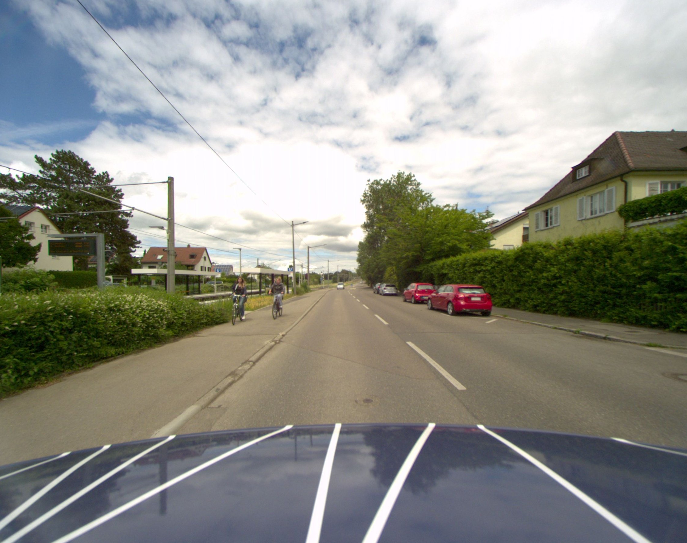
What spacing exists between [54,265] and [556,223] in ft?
170

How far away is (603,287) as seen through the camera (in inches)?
376

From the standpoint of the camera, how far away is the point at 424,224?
27.0 metres

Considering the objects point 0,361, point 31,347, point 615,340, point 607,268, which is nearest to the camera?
point 0,361

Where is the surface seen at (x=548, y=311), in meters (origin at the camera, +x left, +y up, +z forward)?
(-8.78, -1.75, 11.95)

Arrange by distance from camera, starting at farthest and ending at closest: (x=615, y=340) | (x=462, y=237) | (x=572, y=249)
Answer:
(x=462, y=237), (x=572, y=249), (x=615, y=340)

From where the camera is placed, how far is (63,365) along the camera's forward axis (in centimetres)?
470

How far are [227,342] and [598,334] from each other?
10783 mm

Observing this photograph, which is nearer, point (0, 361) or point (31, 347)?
point (0, 361)

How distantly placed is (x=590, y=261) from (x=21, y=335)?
48.4 feet

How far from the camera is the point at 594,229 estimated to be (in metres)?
18.1

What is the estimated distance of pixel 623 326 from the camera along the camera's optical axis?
8.97 meters

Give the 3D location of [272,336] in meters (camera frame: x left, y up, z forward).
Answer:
(2.20, -2.04, 8.42)

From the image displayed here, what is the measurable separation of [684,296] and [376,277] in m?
64.8

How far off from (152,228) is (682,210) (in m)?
24.6

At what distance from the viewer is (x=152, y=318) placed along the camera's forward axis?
6.92 metres

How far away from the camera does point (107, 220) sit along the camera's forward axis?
132 ft

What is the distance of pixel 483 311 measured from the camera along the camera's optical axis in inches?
467

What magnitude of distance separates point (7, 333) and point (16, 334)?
92mm

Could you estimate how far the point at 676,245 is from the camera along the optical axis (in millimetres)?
7565

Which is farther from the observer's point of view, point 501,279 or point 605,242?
point 501,279

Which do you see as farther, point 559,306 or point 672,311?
point 559,306

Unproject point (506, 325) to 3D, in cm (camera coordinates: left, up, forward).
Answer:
(-629, -209, 1074)
